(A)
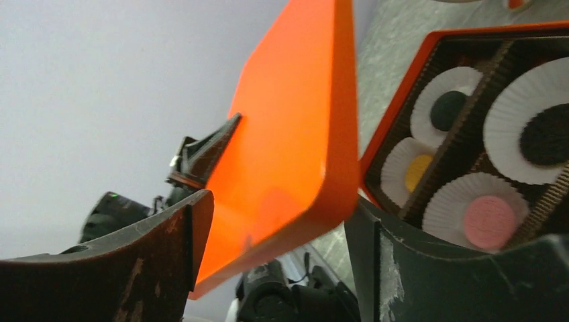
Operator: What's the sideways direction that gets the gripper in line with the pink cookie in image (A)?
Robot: right
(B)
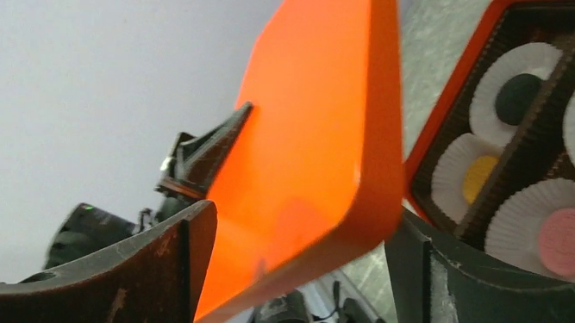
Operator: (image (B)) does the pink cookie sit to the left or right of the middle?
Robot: right
